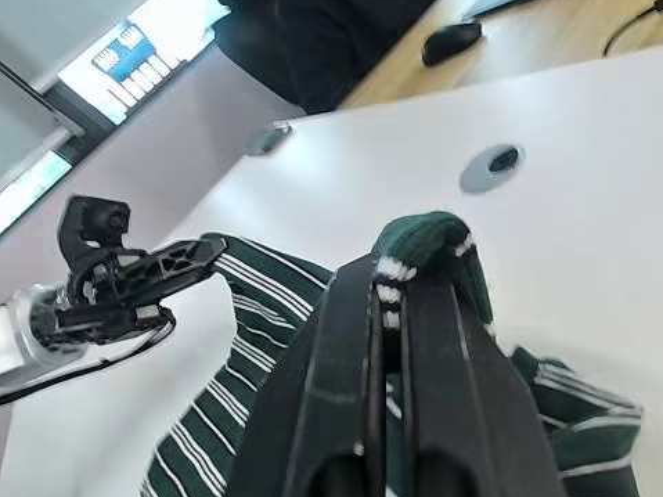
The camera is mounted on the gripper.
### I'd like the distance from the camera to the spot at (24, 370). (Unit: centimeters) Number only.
33.6

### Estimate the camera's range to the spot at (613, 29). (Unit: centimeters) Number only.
33.5

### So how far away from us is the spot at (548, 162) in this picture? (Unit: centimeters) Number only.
28.1

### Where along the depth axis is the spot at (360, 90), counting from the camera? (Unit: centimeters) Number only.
72.4

